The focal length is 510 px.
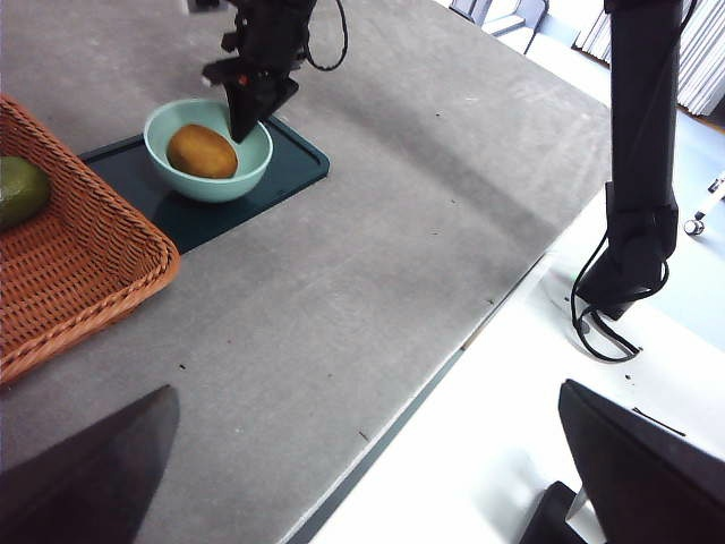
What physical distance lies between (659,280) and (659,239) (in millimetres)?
52

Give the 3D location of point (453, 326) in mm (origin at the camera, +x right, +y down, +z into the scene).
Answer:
(85, 56, 527)

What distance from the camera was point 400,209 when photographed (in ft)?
2.061

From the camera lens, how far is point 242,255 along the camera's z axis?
0.515m

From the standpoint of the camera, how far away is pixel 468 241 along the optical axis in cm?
62.1

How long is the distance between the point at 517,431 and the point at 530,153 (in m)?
0.481

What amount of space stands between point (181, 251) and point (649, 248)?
458 millimetres

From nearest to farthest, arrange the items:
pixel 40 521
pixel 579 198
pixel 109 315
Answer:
pixel 40 521 → pixel 109 315 → pixel 579 198

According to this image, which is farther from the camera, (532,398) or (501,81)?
(501,81)

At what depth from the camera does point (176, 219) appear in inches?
20.49

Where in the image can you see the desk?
(375,227)

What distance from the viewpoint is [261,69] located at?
0.510 meters

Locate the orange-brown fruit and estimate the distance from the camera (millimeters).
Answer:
(202, 150), 518 millimeters

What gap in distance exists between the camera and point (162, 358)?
0.423 metres

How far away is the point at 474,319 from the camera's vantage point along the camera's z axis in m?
0.542

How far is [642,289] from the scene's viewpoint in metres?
0.555

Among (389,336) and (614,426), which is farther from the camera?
(389,336)

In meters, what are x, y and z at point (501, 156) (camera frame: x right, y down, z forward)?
(0.194, -0.172, 0.767)

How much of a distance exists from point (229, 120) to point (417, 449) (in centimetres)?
39.0
